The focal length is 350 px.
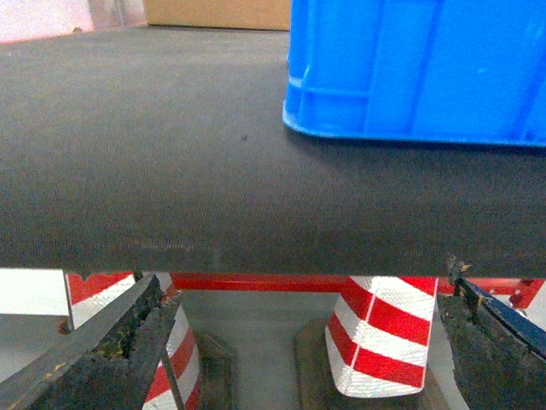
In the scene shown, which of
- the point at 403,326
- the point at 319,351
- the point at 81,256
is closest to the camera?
the point at 81,256

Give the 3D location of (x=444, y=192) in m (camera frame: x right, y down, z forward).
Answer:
(0.093, -0.012, 0.196)

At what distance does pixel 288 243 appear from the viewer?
187 mm

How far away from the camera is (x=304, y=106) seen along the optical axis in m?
0.202

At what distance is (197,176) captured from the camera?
0.203 metres

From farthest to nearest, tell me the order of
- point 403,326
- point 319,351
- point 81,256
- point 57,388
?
point 319,351
point 403,326
point 81,256
point 57,388

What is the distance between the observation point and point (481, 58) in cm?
17.3

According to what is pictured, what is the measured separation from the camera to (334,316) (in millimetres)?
907

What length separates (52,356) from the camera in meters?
0.063

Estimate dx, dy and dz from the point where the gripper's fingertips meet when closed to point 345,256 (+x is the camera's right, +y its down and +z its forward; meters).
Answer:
(0.027, 0.002, 0.090)

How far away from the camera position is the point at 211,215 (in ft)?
0.623

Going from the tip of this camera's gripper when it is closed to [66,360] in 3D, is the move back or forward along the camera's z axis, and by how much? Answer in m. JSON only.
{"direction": "back", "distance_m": 0.038}

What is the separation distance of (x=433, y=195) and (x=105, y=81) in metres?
0.353

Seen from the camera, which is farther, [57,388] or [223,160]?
[223,160]

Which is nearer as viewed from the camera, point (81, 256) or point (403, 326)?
point (81, 256)

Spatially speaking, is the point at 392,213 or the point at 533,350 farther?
the point at 392,213

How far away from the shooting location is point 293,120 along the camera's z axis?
0.221 m

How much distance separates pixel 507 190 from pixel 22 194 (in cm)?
27.7

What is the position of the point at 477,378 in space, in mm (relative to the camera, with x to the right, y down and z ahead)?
(50, 42, 87)

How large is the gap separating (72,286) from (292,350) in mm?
699

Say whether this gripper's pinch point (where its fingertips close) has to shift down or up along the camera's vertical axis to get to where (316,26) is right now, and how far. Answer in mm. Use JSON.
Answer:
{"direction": "up", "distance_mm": 115}

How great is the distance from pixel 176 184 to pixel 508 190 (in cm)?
19.3

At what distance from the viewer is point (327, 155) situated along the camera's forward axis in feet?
0.694

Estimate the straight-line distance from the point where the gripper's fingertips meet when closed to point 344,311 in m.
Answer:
0.767

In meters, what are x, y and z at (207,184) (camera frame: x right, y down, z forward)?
(-0.042, -0.016, 0.198)

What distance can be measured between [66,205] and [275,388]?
35.34 inches

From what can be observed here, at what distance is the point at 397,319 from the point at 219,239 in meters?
0.602
